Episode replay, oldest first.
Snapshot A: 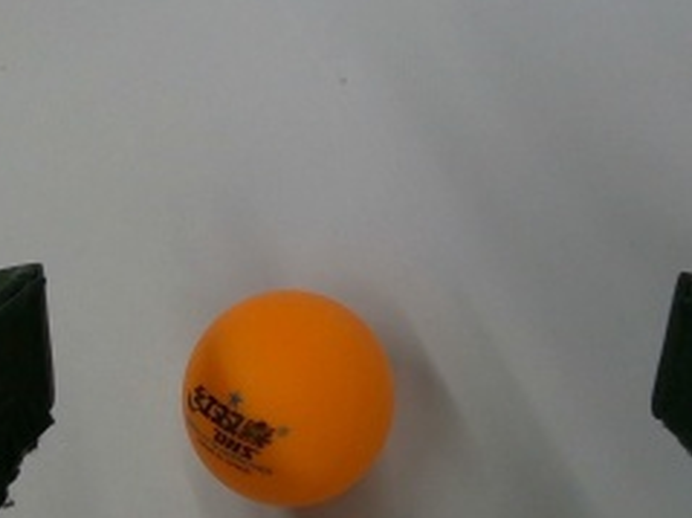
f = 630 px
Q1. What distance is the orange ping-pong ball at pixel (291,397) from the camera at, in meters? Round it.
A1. Approximately 0.10m

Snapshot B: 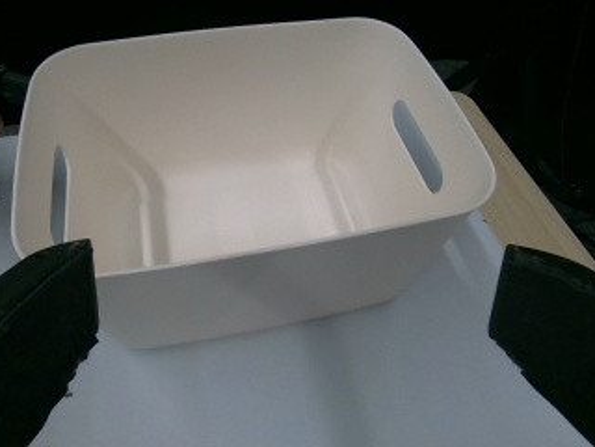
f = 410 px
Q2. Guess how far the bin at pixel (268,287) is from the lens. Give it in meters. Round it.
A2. Approximately 0.24m

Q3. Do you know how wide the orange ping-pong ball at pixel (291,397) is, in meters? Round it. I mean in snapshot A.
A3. Approximately 0.04m

